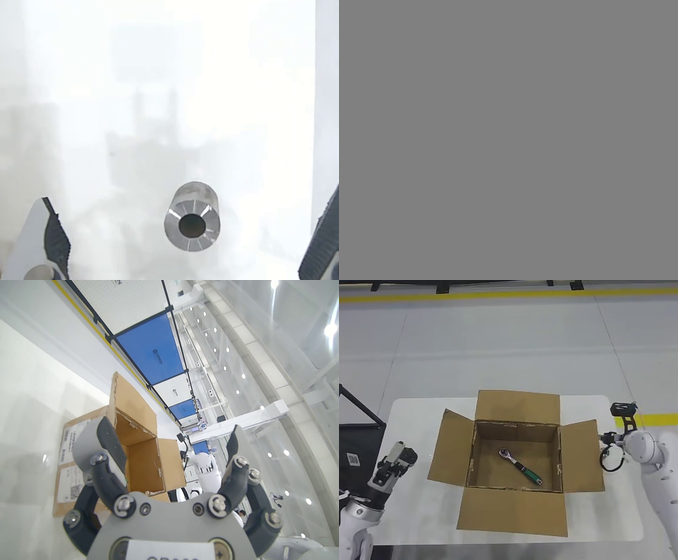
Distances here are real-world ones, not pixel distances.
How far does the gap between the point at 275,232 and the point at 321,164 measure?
2.038 ft

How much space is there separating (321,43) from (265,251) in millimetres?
686

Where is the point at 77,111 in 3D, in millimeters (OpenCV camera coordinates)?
(-72, -20, 235)

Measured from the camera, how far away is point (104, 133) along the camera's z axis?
0.235 m

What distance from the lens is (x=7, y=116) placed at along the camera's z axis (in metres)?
0.244

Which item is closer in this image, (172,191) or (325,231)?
(325,231)

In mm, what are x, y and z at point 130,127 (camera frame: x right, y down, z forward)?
(-32, -7, 231)

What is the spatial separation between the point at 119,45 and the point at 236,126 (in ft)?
0.352

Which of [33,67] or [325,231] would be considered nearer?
[325,231]

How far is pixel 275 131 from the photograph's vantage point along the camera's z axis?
216 mm

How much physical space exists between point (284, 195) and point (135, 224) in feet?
0.420

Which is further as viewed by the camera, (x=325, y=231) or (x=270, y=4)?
(x=270, y=4)

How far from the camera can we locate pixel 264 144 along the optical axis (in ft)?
0.717

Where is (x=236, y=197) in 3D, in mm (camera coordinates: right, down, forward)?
(54, 51, 227)

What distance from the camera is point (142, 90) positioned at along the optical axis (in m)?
0.225

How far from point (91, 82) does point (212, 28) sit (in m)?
0.100

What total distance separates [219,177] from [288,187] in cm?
5.7

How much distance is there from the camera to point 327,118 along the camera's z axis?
740 mm

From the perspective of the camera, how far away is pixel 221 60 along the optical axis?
0.214m

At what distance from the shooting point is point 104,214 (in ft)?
0.806

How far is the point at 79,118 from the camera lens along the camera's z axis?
0.236m
